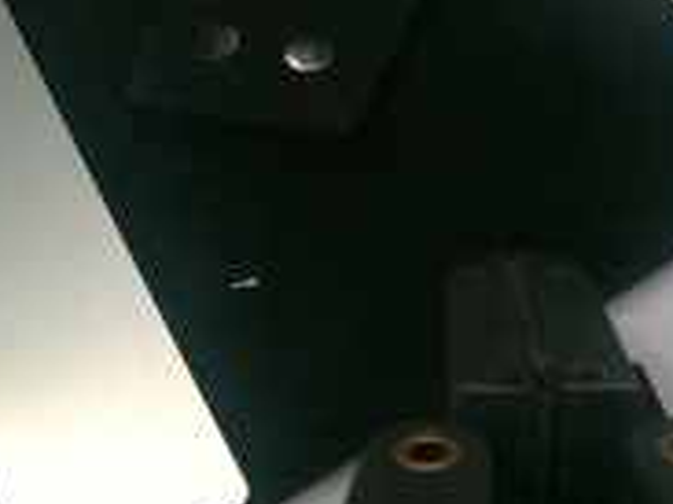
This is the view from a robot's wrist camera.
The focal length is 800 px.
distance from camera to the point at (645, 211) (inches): 4.2
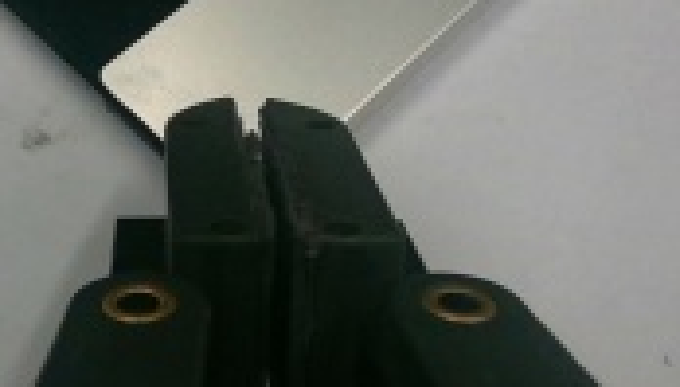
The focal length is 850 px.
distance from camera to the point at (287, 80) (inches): 4.4
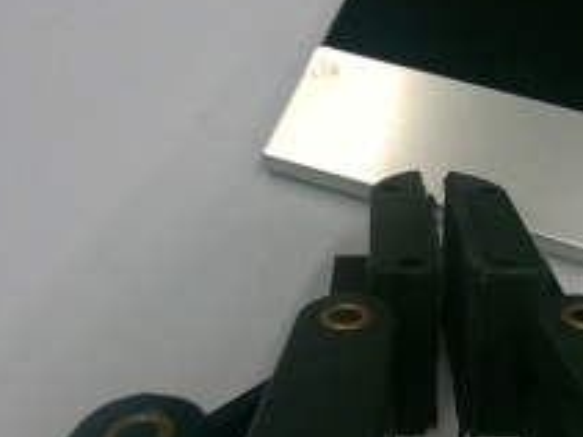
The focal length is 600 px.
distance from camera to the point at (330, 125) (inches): 5.0
